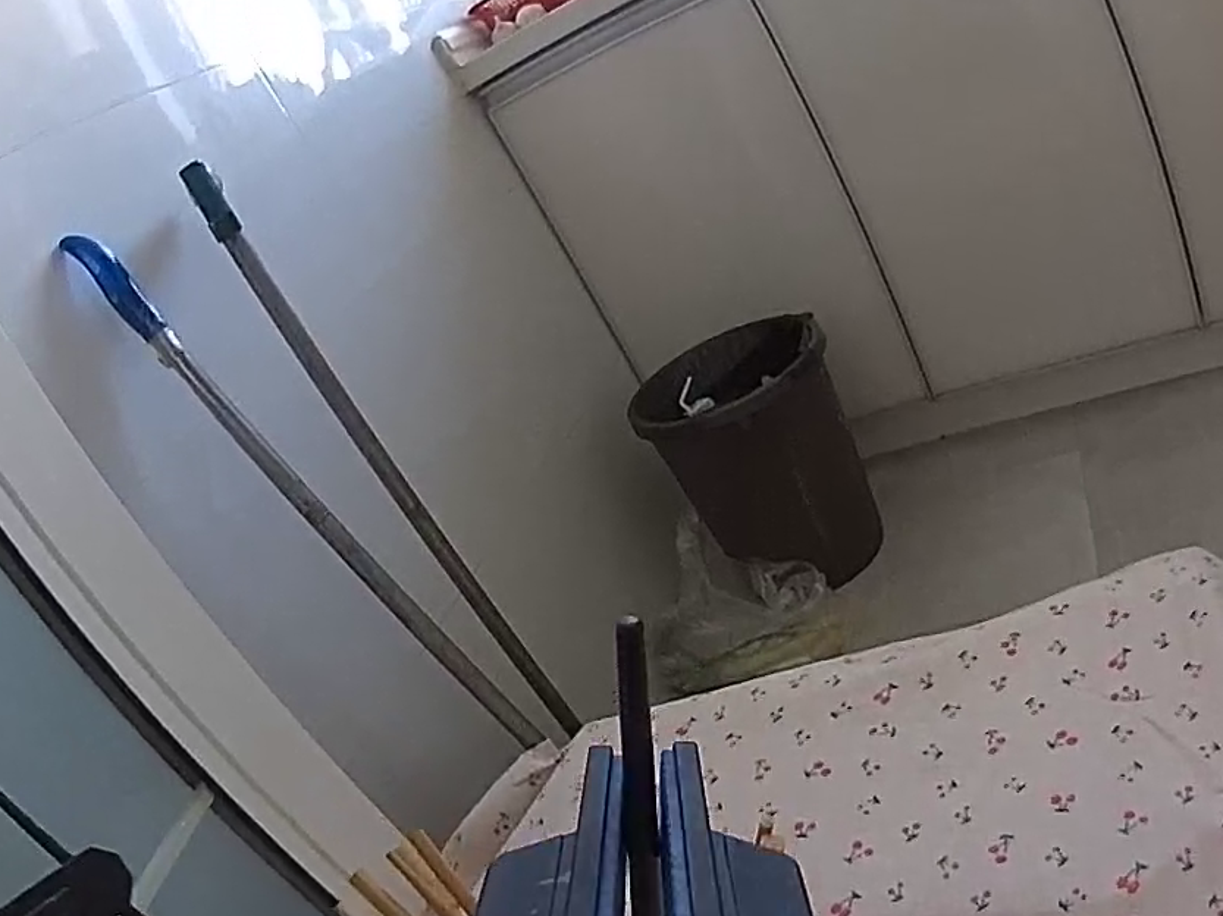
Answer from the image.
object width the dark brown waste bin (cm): 21
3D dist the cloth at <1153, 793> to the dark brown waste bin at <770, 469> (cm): 68
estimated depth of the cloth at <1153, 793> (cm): 40
